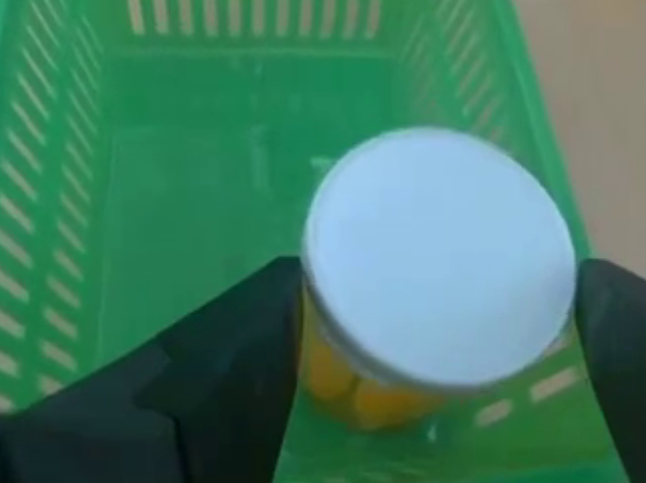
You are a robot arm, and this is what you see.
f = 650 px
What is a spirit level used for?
It is used to check whether a surface is perfectly horizontal or vertical.
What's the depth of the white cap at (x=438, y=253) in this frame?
10.6 centimeters
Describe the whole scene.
A green plastic basket with slotted sides fills most of the view, and a plain pale surface shows at the upper right. A container with a white lid and something orange-yellow below it is between two dark gripper fingers. The rest of the basket that can be seen looks empty.
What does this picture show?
A gripper's dark fingers are on either side of a container with a round white lid, over a green plastic basket.
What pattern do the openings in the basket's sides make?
They form rows of narrow, evenly spaced slots.
